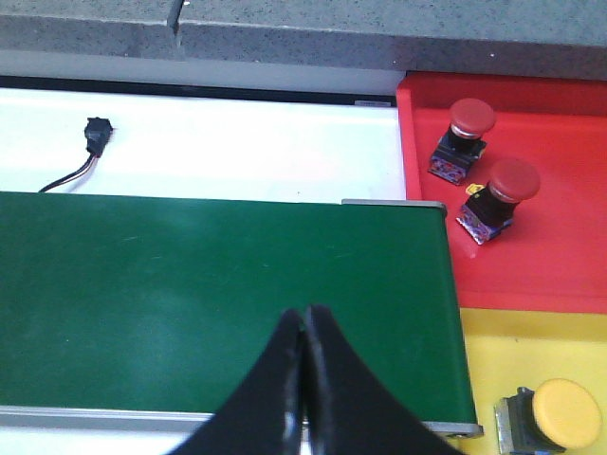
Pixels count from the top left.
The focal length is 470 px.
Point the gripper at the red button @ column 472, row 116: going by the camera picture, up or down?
Up.
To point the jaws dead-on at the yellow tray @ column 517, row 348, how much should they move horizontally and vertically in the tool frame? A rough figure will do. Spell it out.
Right sixteen centimetres, down fifteen centimetres.
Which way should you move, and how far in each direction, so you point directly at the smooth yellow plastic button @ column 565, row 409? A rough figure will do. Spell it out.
Right fifteen centimetres, down twelve centimetres.
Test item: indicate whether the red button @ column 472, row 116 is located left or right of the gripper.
Right.
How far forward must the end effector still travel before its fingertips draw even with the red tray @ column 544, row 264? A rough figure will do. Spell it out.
Twenty-six centimetres.
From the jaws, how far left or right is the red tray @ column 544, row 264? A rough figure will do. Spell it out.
Right twenty centimetres.
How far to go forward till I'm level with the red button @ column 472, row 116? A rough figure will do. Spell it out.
Twenty-nine centimetres.
